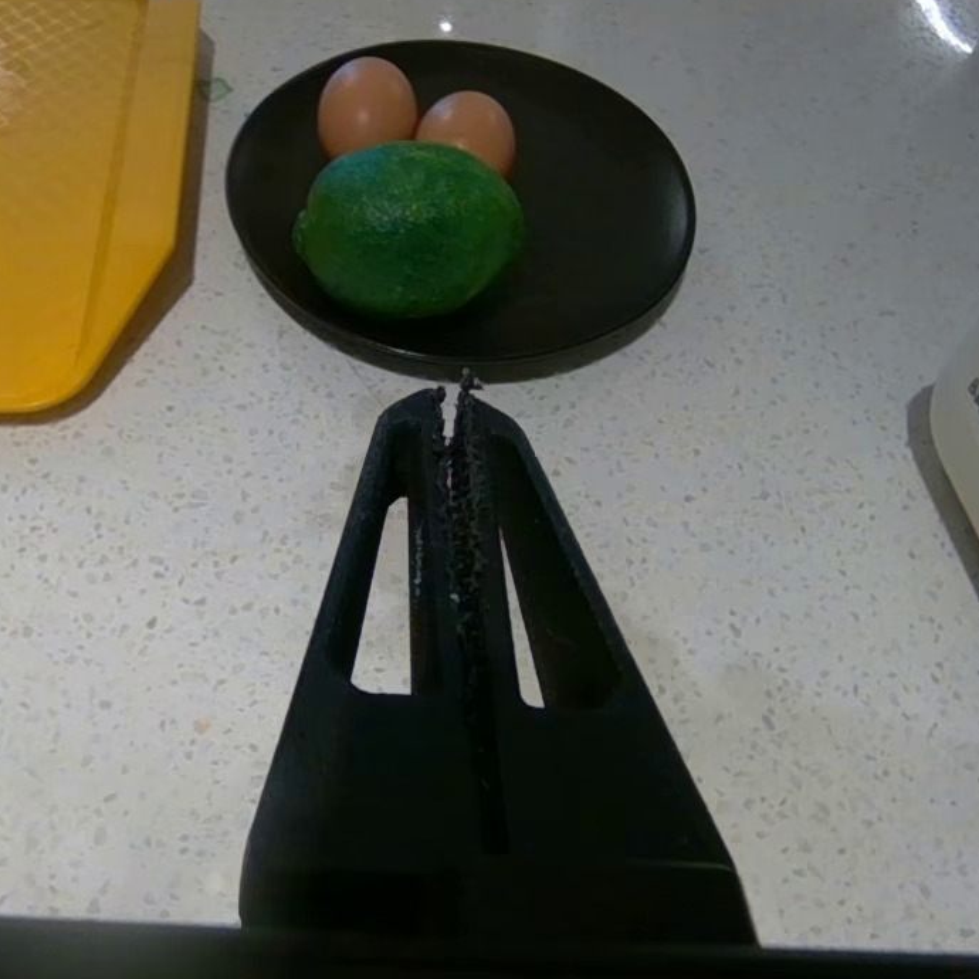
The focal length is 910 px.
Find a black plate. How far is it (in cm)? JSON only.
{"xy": [602, 186], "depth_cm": 40.8}
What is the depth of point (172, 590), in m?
0.307
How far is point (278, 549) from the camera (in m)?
0.317
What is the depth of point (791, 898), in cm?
26.6
